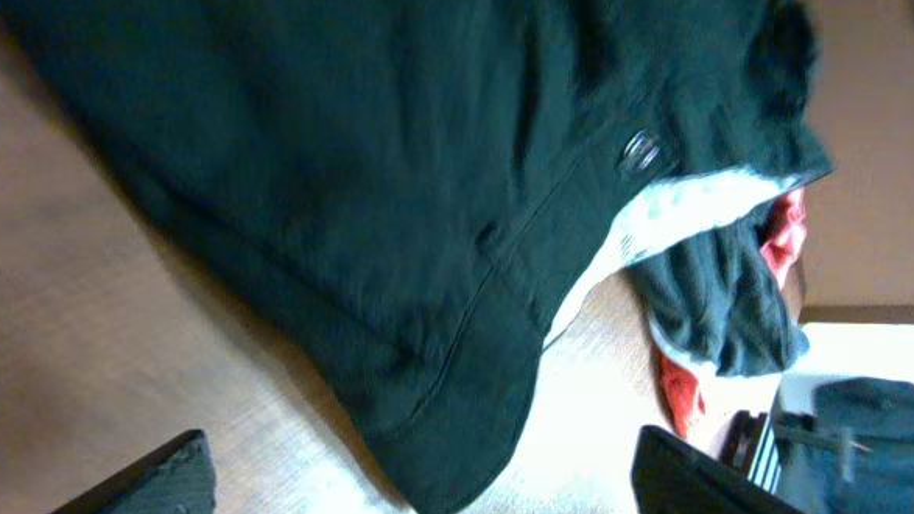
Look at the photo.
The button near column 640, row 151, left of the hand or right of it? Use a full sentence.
To line up with the button near column 640, row 151, the gripper must shift right.
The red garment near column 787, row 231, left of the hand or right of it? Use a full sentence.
To line up with the red garment near column 787, row 231, the gripper must shift right.
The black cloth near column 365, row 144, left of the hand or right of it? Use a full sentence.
To line up with the black cloth near column 365, row 144, the gripper must shift left.
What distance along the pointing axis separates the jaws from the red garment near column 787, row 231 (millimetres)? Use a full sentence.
Along the gripper's pointing direction, the red garment near column 787, row 231 lies ahead of the fingertips by 313 mm.
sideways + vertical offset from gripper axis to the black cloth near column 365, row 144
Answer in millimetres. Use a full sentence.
To line the gripper up with the black cloth near column 365, row 144 in its own frame, it should move 17 mm left and 42 mm up.
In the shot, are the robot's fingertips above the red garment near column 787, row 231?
No.
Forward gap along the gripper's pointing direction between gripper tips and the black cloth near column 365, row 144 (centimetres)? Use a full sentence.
The forward offset of the black cloth near column 365, row 144 from the gripper's fingertips along the gripper's pointing direction is 7.8 cm.
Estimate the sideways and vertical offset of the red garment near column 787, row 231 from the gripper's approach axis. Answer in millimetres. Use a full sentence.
In the tool frame, pointing the fingers straight at the red garment near column 787, row 231 calls for a shift of 293 mm right and 74 mm down.
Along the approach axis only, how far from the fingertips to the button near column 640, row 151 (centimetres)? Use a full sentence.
The fingertips would draw even with the button near column 640, row 151 after a forward move of 17.7 cm.
